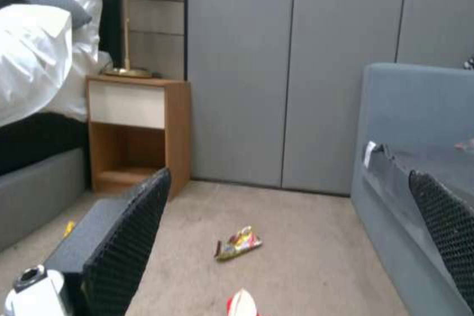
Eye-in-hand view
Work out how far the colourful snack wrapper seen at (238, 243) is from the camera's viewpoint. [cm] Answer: I'd say 97.8 cm.
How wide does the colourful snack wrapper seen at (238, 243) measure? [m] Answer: 0.068 m or so.
